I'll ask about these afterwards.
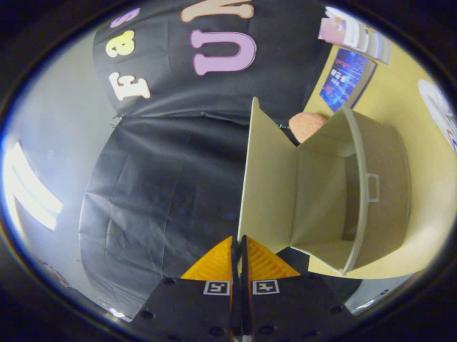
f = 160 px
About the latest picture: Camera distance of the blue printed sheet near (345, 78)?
26.9 centimeters
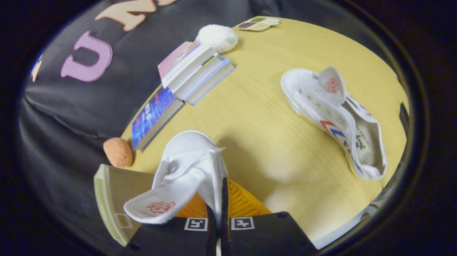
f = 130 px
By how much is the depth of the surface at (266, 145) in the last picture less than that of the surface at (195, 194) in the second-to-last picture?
49.6 centimeters
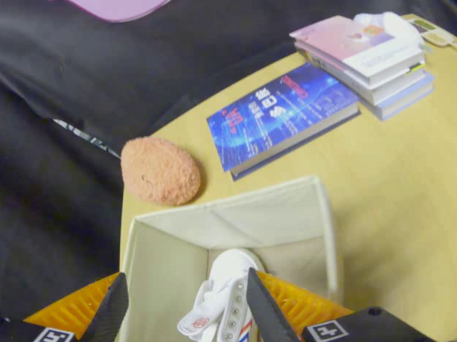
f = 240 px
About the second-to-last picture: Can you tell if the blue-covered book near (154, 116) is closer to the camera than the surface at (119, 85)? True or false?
True
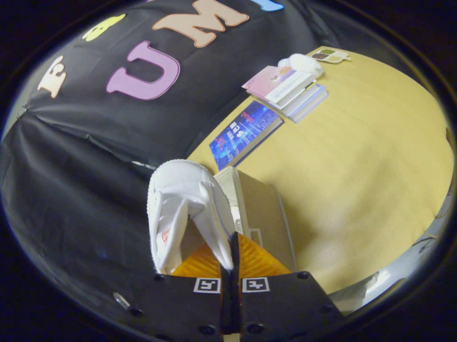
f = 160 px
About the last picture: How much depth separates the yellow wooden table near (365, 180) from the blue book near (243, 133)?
26.1 centimeters
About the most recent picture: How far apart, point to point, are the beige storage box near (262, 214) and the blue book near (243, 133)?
32.5 centimeters
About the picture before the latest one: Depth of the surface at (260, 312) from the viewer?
10.6 centimeters
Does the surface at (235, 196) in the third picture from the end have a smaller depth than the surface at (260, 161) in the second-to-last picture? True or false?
True
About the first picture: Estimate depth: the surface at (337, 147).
29.7 centimeters
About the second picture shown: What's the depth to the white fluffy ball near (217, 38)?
30.8 centimeters
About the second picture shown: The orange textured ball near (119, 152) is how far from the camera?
38.8 centimeters
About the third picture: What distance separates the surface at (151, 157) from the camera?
42.9 centimeters
